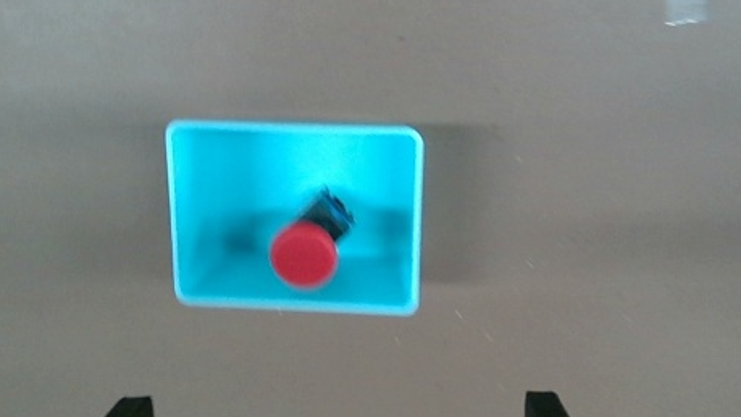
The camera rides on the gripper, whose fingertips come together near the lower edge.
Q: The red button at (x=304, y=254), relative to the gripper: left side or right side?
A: Left
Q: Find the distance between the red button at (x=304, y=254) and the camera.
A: ~348 mm
